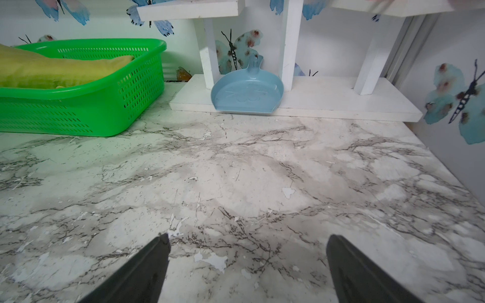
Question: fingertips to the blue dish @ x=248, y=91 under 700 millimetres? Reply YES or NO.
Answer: YES

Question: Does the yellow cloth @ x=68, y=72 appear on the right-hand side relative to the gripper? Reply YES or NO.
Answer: NO

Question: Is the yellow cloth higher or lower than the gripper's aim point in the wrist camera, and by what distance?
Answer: 72 millimetres up

